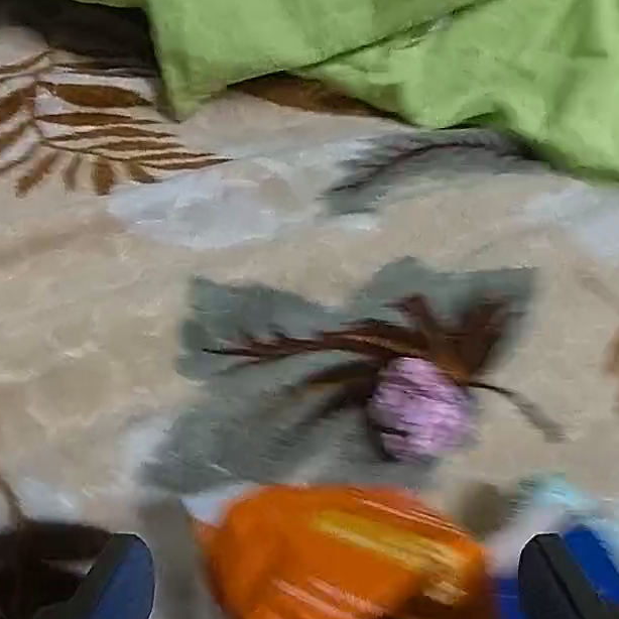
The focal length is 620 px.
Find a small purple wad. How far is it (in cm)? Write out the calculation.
Position in the image: (421, 410)
Endpoints: (371, 394), (468, 435)
Span in pixels = √((468 − 371)² + (435 − 394)²) = 105 px
Physical span ≈ 3.5 cm
Depth = focal length × physical span / span in pixels = 620 × 3.5 / 105 = 20.7 cm
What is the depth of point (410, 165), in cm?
32.0
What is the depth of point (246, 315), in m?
0.220
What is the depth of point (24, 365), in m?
0.179
